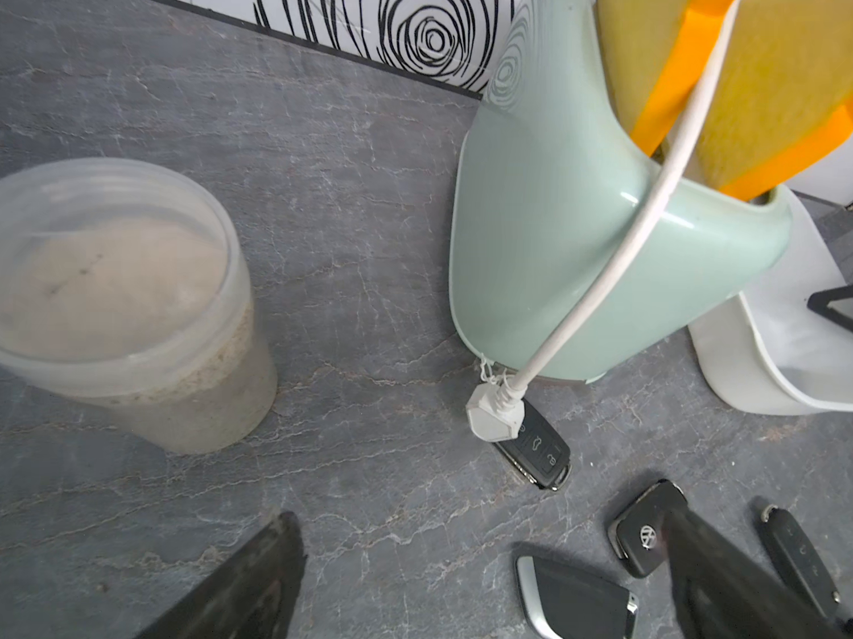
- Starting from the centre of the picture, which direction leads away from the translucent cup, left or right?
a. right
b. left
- a
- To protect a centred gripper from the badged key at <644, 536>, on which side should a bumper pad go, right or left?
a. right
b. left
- a
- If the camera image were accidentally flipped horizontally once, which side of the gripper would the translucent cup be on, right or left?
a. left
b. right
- b
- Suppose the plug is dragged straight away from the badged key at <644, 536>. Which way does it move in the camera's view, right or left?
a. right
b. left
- b
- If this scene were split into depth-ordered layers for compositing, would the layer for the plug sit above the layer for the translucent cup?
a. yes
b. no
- b
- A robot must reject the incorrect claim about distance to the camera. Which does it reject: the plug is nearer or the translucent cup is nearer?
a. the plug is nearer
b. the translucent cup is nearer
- a
